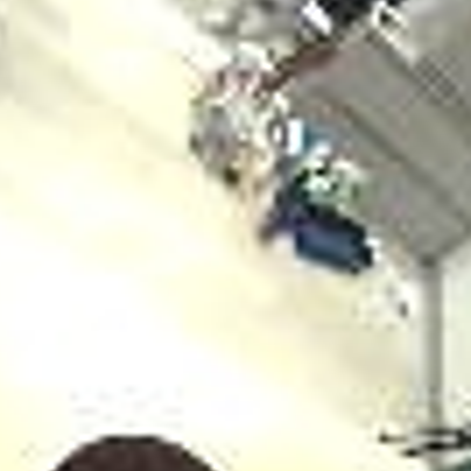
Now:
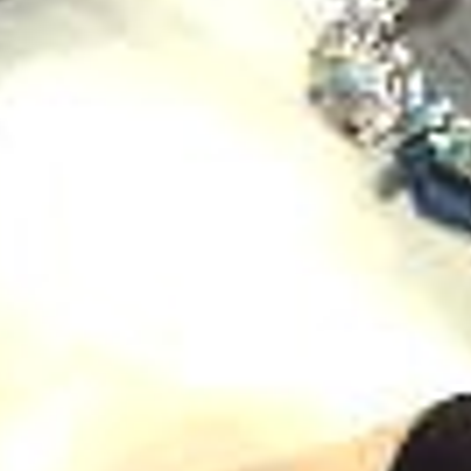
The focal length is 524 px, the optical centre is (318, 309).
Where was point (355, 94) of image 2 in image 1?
[233, 142]
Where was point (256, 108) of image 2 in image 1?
[138, 160]
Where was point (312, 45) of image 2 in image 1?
[195, 95]
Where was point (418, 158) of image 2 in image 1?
[297, 201]
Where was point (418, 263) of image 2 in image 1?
[298, 304]
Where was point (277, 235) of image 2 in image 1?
[109, 299]
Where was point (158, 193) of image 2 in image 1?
out of view
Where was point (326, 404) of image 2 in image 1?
hidden
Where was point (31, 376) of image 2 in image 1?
out of view
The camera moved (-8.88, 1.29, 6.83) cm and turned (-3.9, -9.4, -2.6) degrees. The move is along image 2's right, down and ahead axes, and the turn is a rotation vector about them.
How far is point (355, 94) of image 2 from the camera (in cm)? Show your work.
In image 1: (233, 142)
Lens distortion: too large to triangulate
Estimated depth ≈ 161.9 cm
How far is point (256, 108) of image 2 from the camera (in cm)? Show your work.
In image 1: (138, 160)
Lens distortion: too large to triangulate
Estimated depth ≈ 149.9 cm
